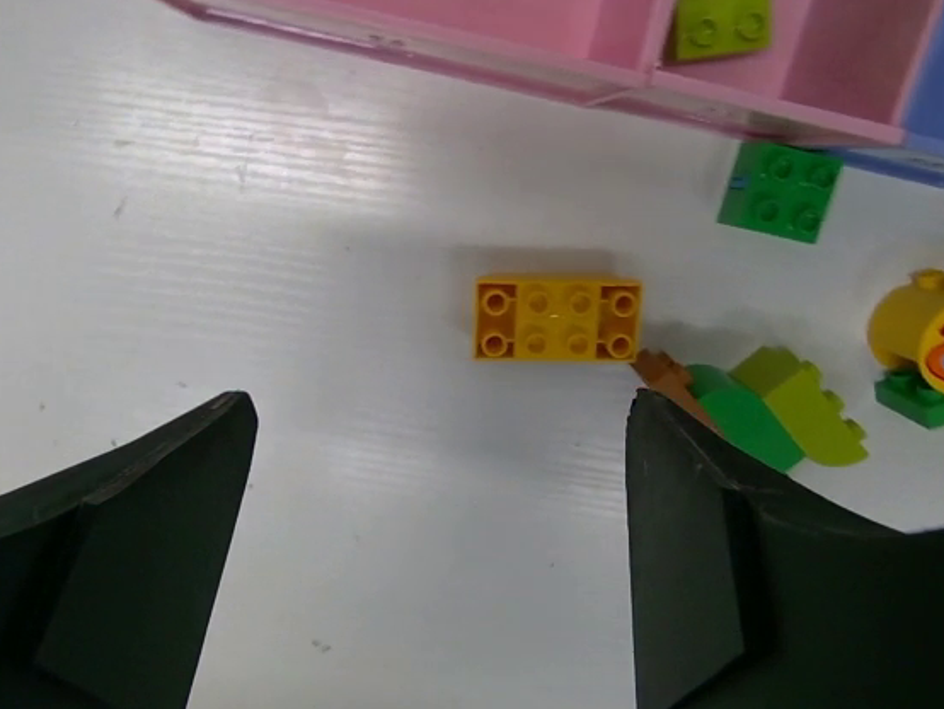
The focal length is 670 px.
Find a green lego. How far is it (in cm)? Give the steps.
Pixel: (781, 193)
Endpoints: (731, 178), (828, 202)
Size in pixels = sqrt((828 - 731)**2 + (202 - 178)**2) = 100 px
Actual size ~ 3.5 cm
Distance from the camera = focal length * actual size / size in pixels = 670 * 3.5 / 100 = 23.4 cm
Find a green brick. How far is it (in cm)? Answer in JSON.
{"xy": [902, 391], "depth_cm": 26.7}
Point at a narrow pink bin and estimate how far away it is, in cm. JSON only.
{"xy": [542, 7], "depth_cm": 24.2}
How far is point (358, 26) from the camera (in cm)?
18.5
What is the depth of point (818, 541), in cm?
6.1
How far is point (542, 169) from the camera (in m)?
0.26
